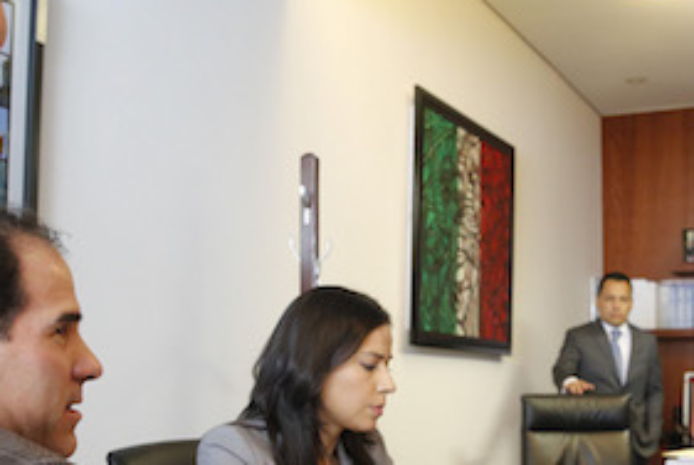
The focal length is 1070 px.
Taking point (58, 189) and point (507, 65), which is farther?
point (507, 65)

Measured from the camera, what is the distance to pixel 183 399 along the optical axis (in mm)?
3020

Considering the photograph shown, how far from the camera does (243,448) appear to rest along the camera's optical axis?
209cm

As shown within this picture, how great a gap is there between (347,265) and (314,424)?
1.68m

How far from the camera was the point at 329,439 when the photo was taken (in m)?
2.30

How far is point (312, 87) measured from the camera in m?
3.74

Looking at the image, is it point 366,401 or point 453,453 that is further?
point 453,453

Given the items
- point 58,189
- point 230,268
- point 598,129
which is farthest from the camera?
point 598,129

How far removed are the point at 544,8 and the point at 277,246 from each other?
2.37m

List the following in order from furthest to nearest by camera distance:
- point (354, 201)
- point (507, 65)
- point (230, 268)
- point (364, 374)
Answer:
point (507, 65)
point (354, 201)
point (230, 268)
point (364, 374)

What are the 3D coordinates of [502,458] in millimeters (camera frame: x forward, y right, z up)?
(5225, 780, -1134)

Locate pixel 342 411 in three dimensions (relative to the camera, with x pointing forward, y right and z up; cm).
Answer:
(224, -1, -38)

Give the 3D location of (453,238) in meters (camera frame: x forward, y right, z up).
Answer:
(4.64, 0.47, -0.03)

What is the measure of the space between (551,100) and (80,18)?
3.82m

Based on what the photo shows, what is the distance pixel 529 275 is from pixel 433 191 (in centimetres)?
147

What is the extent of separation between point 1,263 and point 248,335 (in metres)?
2.15

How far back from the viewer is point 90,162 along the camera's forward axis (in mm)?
2778

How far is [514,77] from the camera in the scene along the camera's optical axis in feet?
18.1

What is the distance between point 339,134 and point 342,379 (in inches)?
69.9

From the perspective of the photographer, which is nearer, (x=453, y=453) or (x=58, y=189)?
(x=58, y=189)

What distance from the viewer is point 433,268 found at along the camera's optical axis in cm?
442

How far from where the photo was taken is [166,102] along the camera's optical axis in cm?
305

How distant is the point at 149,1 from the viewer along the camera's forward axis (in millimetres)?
3021
